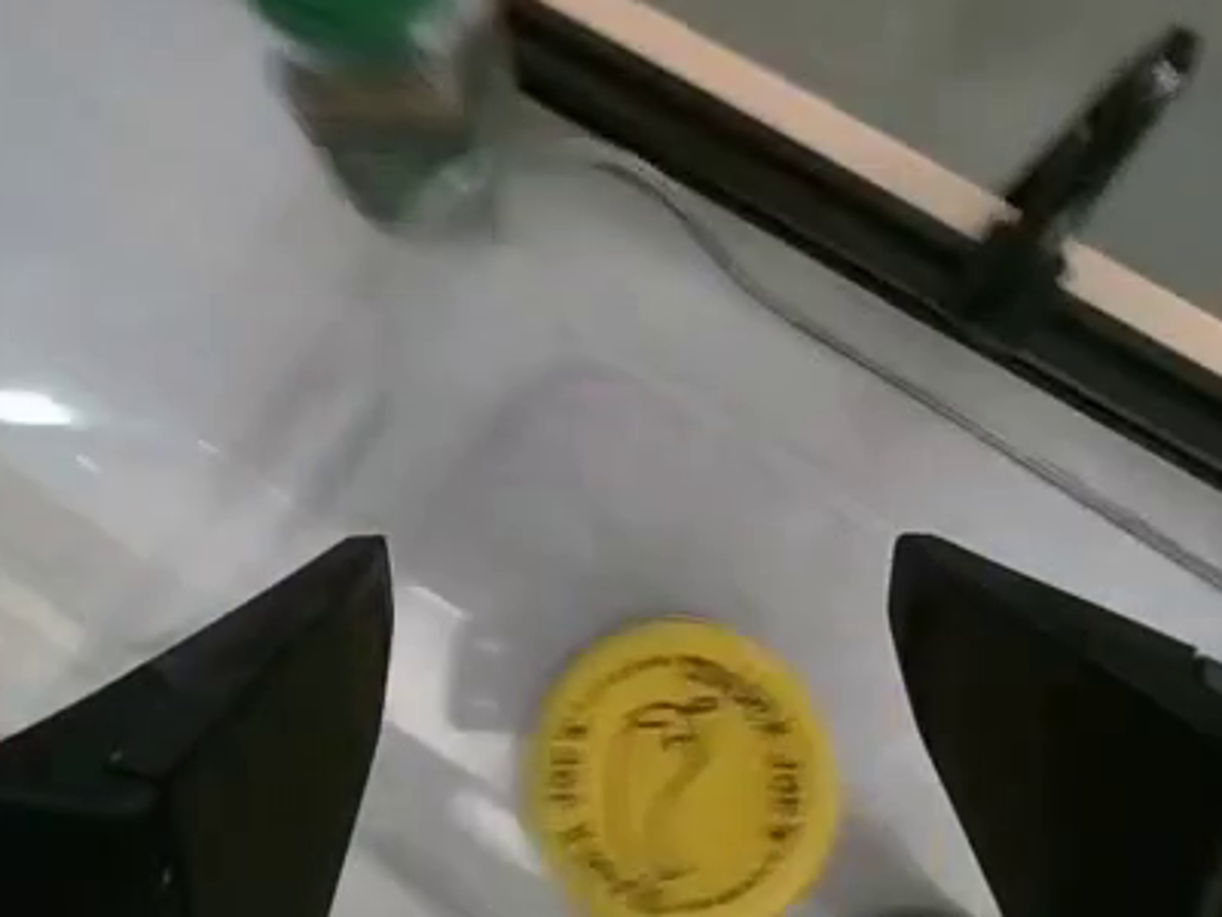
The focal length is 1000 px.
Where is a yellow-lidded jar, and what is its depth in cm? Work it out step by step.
Location: (679, 790)
Edges: (545, 853), (818, 716)
Apparent size = √((818 - 545)² + (853 - 716)²) = 305 px
Actual size ≈ 4.8 cm
Depth = focal length × actual size / apparent size = 1000 × 4.8 / 305 = 15.7 cm
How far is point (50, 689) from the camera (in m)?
0.273
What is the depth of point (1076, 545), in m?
0.263
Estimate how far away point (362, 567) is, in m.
0.094
